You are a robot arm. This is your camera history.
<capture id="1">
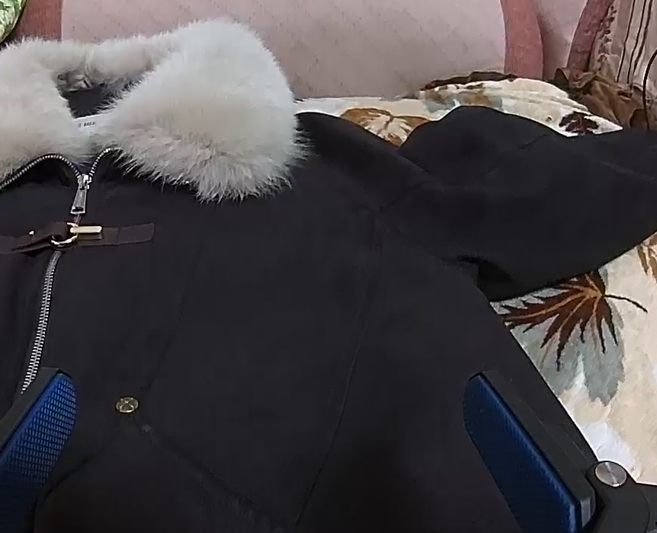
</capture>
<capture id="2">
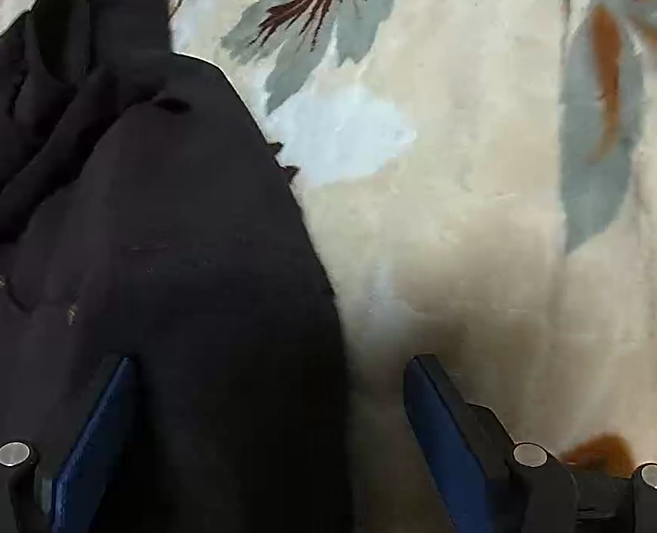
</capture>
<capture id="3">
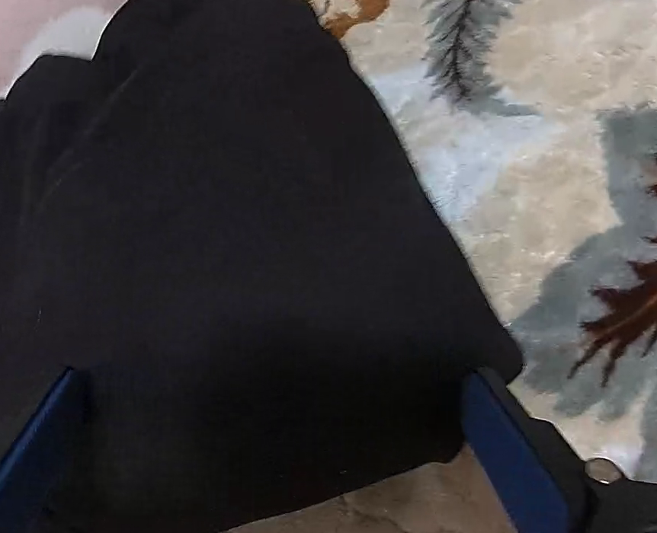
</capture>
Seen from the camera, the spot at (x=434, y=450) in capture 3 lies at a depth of 12.3 cm.
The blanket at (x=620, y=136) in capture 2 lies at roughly 10.8 cm from the camera.
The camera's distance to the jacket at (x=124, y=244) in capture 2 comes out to 13.3 cm.
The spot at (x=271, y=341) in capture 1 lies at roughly 22.7 cm from the camera.
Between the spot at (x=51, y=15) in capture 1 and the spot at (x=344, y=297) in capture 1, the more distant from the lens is the spot at (x=51, y=15) in capture 1.
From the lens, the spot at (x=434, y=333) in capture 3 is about 11.2 cm away.
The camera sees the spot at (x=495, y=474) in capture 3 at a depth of 9.4 cm.
